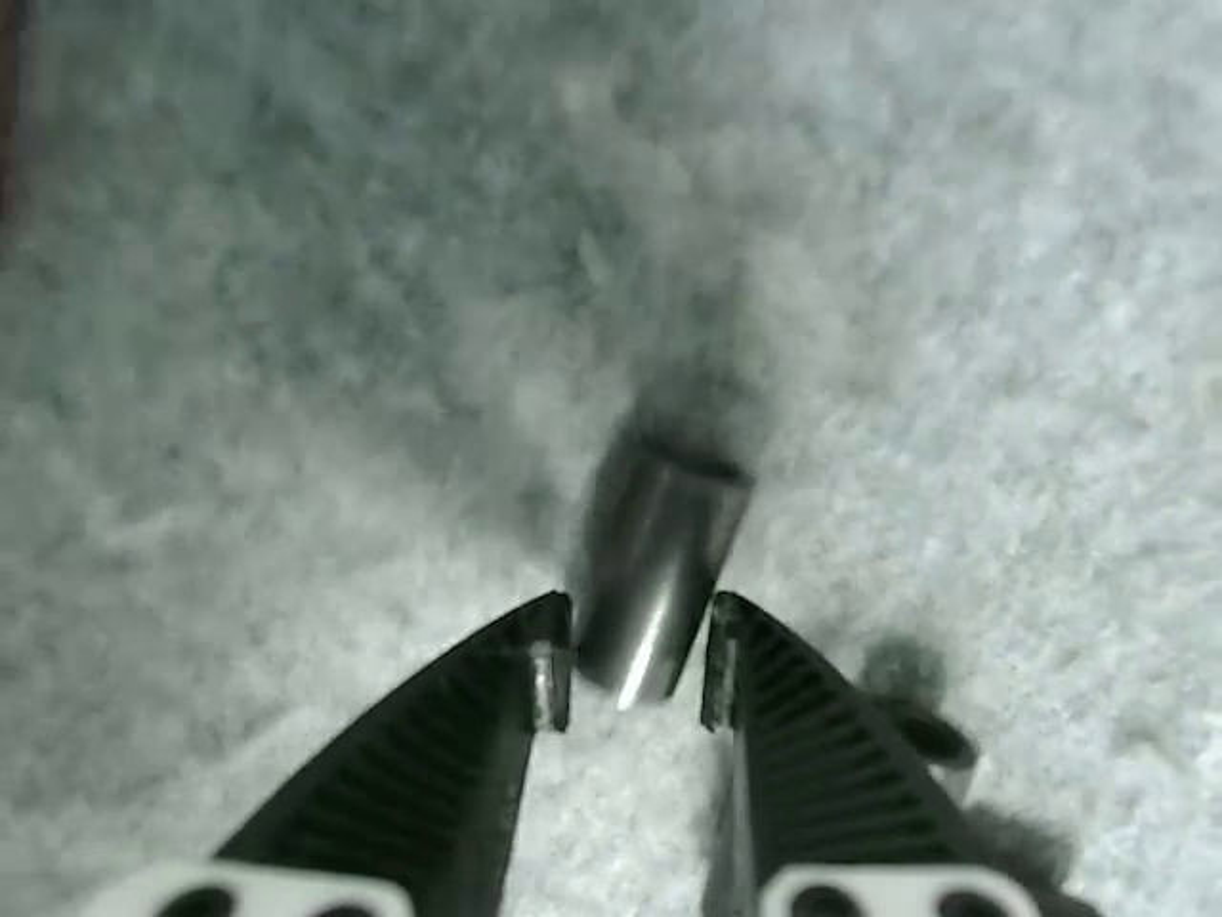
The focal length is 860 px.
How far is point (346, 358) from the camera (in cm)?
12.4
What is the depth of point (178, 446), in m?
0.13
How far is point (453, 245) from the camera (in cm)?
12.1
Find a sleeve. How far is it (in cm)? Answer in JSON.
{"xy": [659, 545], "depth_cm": 12.0}
